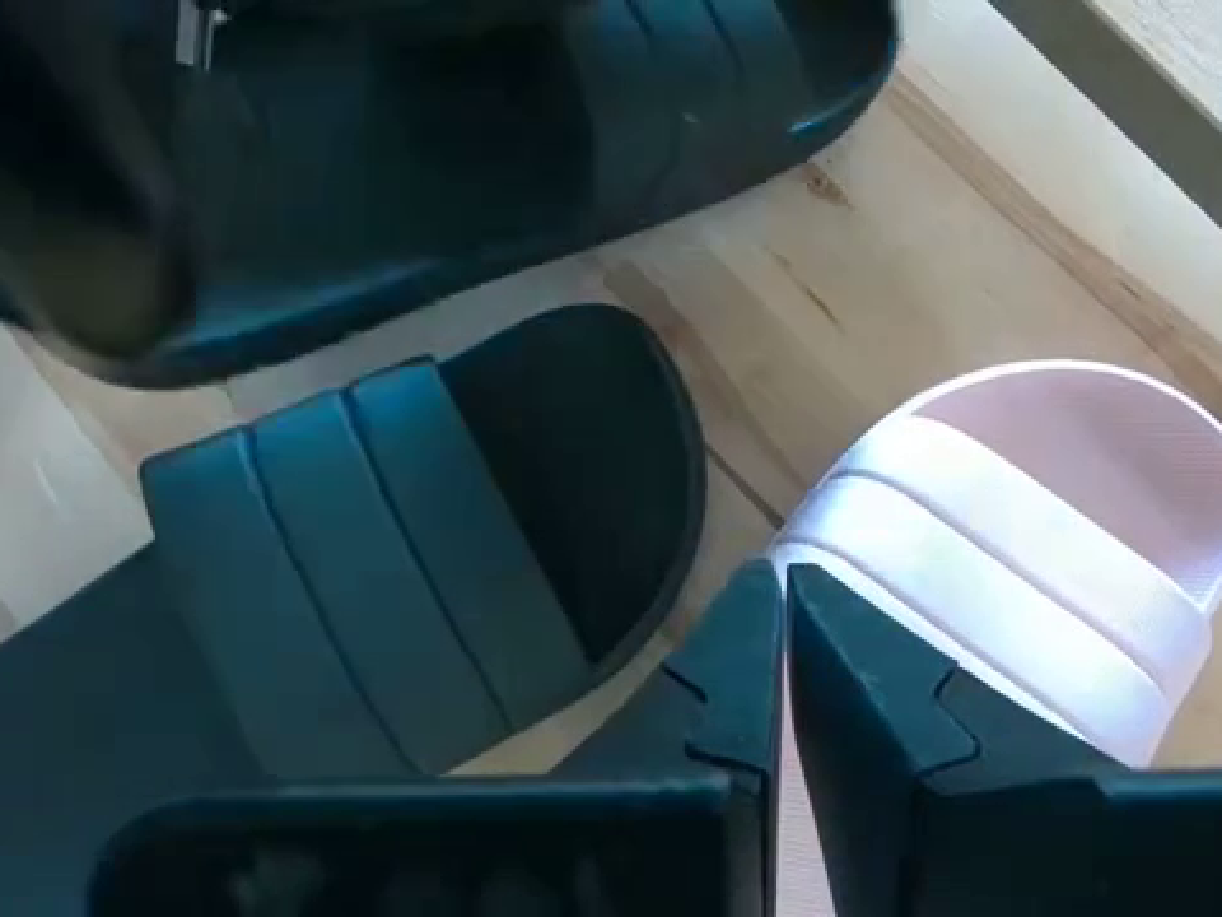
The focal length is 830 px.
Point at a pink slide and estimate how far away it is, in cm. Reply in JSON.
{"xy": [1034, 513], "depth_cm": 19.2}
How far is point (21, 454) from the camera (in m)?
0.237
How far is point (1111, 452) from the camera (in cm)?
21.8
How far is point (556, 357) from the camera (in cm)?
21.5
